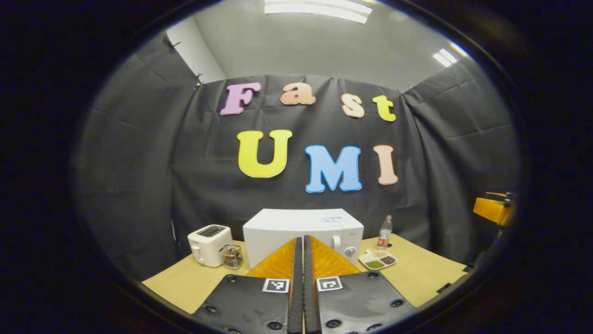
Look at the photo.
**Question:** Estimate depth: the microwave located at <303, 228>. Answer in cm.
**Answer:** roughly 47.0 centimeters

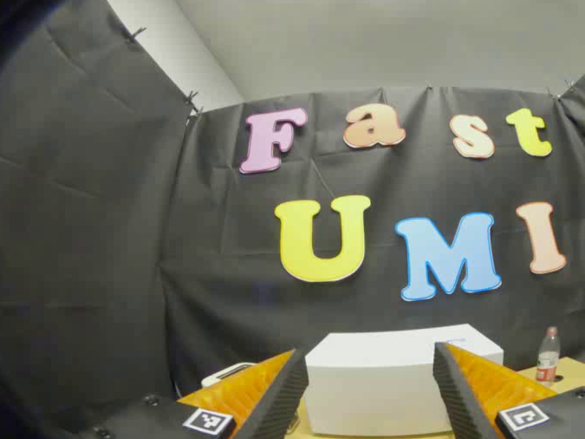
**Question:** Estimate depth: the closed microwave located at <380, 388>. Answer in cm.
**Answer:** roughly 44.9 centimeters

